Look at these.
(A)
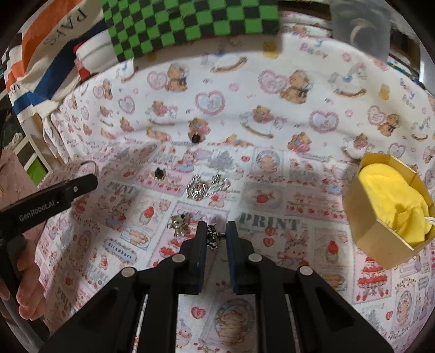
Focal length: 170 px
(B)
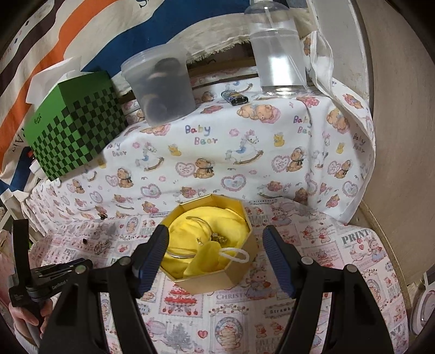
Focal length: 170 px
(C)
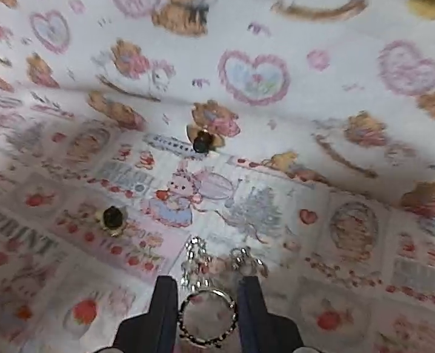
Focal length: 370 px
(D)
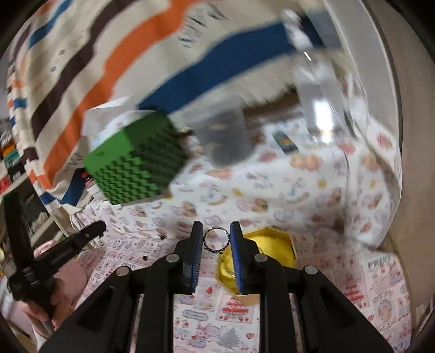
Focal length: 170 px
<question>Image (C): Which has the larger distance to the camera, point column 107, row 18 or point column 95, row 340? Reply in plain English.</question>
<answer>In terms of distance to the camera, between point column 107, row 18 and point column 95, row 340 the larger belongs to point column 107, row 18.</answer>
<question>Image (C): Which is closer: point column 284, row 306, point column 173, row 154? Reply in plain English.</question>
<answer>In the comparison between point column 284, row 306 and point column 173, row 154, the closer to the camera is point column 284, row 306.</answer>
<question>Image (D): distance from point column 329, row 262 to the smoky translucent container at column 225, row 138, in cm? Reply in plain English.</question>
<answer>The smoky translucent container at column 225, row 138 lies at a distance from point column 329, row 262 of about 25.1 centimeters.</answer>
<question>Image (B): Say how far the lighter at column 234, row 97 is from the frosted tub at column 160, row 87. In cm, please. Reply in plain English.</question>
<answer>A straight line from the lighter at column 234, row 97 to the frosted tub at column 160, row 87 would be 9.4 centimeters long.</answer>
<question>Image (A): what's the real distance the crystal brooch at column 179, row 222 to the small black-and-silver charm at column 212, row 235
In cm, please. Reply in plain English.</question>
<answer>A straight line from the crystal brooch at column 179, row 222 to the small black-and-silver charm at column 212, row 235 would be 3.6 centimeters long.</answer>
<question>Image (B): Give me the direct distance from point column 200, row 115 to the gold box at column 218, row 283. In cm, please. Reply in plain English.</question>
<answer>The actual distance between point column 200, row 115 and the gold box at column 218, row 283 is close to 18.5 centimeters.</answer>
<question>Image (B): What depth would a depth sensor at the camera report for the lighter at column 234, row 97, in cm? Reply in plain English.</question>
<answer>The range from the camera to the lighter at column 234, row 97 is 18.8 centimeters.</answer>
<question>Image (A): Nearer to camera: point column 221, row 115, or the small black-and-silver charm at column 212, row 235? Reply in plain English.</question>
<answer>For point column 221, row 115 versus the small black-and-silver charm at column 212, row 235, closer to the camera is the small black-and-silver charm at column 212, row 235.</answer>
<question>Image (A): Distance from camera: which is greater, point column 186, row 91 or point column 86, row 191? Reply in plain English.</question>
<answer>Of the pair point column 186, row 91 and point column 86, row 191, the one farther out is point column 186, row 91.</answer>
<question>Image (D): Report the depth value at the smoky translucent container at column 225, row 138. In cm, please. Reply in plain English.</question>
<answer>The image puts the smoky translucent container at column 225, row 138 at a depth of 23.7 centimeters.</answer>
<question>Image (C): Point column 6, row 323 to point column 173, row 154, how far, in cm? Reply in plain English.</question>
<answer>The segment joining point column 6, row 323 and point column 173, row 154 has a length of 13.7 centimeters.</answer>
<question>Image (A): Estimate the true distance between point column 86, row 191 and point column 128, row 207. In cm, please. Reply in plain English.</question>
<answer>A straight line from point column 86, row 191 to point column 128, row 207 would be 5.2 centimeters long.</answer>
